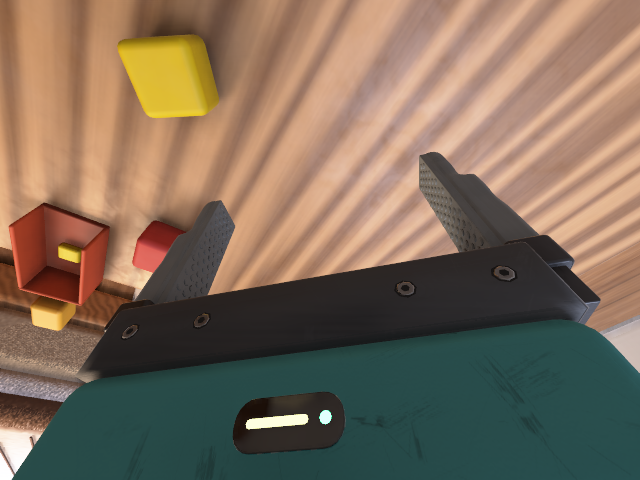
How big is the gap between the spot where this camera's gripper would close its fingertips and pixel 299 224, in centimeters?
23.5

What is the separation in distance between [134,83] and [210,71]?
0.066 m

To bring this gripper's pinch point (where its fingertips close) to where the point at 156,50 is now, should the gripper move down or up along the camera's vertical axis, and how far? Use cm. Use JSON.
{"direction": "up", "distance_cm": 12.6}

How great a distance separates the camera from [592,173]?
1.111 ft

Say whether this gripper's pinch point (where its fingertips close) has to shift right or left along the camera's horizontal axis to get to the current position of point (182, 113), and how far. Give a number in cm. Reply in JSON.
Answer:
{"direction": "left", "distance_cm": 12.6}

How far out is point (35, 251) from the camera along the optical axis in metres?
0.375

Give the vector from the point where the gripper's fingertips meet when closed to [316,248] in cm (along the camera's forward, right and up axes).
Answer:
(26.3, -0.5, -4.0)

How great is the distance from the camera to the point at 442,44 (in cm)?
25.1

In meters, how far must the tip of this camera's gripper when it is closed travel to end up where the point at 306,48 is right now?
0.187

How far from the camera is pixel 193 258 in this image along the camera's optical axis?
116 millimetres

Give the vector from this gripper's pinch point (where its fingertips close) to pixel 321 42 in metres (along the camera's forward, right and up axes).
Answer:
(0.099, 0.002, 0.161)

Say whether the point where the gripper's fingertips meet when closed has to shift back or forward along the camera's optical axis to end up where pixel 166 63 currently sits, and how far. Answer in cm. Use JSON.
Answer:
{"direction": "forward", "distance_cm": 6.6}

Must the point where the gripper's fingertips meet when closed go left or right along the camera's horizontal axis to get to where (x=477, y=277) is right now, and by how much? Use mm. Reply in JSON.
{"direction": "right", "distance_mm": 35}

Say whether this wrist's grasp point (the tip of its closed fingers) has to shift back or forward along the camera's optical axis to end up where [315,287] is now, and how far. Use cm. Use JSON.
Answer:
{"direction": "back", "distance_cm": 8.4}

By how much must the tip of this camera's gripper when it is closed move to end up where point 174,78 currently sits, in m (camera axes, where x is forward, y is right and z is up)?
(0.073, -0.123, 0.111)

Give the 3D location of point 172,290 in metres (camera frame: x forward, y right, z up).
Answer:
(0.101, -0.056, -0.019)

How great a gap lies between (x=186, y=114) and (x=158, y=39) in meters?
0.055

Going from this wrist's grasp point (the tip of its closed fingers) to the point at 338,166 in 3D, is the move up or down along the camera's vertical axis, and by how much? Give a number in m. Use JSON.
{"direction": "up", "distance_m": 0.065}

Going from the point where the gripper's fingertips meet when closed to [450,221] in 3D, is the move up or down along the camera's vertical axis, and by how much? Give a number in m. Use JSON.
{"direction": "down", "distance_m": 0.019}

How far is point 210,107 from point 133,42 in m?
0.068
